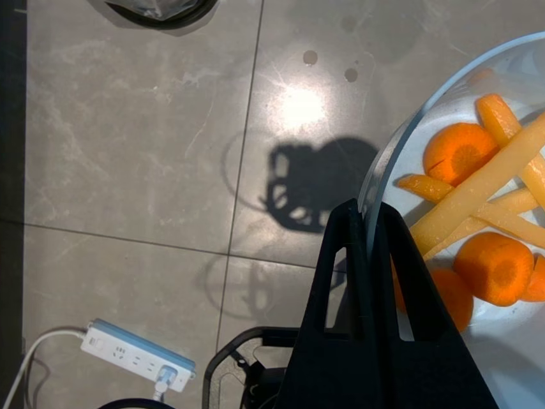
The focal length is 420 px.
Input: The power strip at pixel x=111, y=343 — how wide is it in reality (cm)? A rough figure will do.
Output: Around 6 cm
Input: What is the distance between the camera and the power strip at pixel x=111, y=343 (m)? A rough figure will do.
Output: Around 0.78 m
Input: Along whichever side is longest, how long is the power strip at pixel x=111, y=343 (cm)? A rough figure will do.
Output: Around 21 cm
